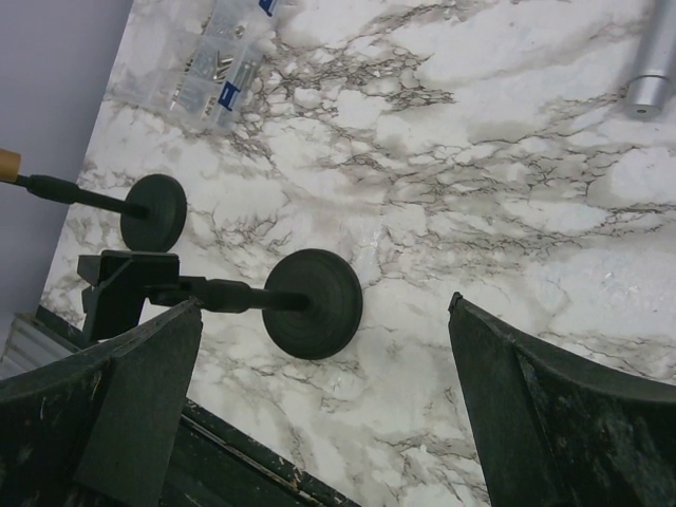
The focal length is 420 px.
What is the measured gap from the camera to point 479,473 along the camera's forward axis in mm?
329

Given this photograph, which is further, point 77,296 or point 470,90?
point 77,296

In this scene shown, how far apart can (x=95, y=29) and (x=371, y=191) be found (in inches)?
22.39

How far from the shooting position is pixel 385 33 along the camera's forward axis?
1.402 feet

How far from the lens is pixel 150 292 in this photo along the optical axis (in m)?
0.238

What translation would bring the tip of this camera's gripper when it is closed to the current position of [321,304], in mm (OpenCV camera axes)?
(-12, 27, 246)

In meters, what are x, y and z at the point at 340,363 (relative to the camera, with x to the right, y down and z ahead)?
(0.000, 0.103, 0.397)

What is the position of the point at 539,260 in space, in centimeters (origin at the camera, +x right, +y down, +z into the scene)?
(16.0, 0.4, 33.3)

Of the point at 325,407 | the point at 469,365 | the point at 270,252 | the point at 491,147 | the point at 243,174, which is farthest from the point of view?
the point at 243,174

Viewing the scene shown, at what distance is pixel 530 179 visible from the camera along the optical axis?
0.344m

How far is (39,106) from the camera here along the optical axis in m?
0.614

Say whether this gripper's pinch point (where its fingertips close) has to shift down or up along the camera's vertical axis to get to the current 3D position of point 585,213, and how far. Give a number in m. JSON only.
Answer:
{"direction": "up", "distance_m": 0.052}

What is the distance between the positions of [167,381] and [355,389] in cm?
28.7

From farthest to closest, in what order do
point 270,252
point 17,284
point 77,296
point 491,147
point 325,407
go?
1. point 17,284
2. point 77,296
3. point 270,252
4. point 325,407
5. point 491,147

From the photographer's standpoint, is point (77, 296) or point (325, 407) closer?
point (325, 407)

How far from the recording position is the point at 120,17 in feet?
2.222

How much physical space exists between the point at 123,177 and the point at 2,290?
10.68 inches

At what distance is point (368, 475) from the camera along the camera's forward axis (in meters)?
0.369

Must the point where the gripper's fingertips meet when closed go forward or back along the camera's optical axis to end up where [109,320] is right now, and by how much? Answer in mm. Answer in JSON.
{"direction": "forward", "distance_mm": 80}

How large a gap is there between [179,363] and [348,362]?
27.9 cm

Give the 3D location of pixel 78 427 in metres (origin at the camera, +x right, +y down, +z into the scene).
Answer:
(-0.051, 0.034, 0.080)

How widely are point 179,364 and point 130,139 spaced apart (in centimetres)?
56.7

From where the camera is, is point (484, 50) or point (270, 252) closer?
point (484, 50)

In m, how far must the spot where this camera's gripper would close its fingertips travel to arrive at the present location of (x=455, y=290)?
0.235

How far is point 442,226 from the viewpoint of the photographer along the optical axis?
0.372 m

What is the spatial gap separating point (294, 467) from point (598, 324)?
0.990 ft

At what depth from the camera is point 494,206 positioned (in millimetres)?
354
